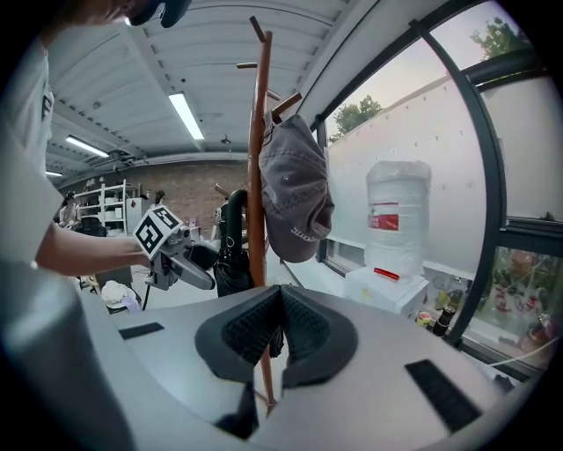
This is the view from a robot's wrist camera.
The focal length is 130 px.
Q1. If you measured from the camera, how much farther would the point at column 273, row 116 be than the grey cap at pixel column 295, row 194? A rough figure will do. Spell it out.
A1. sixty-two millimetres

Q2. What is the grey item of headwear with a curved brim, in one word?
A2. Cap

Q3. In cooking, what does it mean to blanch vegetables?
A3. Boil them briefly, then cool them quickly

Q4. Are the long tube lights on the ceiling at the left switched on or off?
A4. The ceiling lights are switched on.

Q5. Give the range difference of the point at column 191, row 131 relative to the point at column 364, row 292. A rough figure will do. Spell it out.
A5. one thousand three hundred fifteen millimetres

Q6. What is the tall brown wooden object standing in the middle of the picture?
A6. It is a coat stand with pegs.

